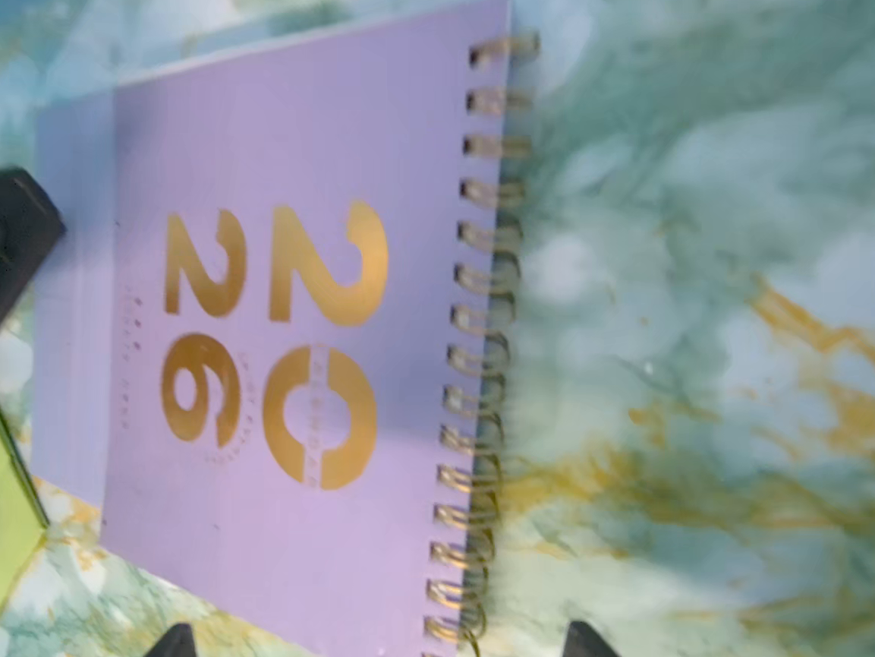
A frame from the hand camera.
[request] Laying a cloth over one half of the frame, right or left, which half leaves the lilac calendar covered?
[reply] left
[request] After turning the image 90 degrees counterclockwise, is the lilac calendar above or below the spiral binding?
[reply] below
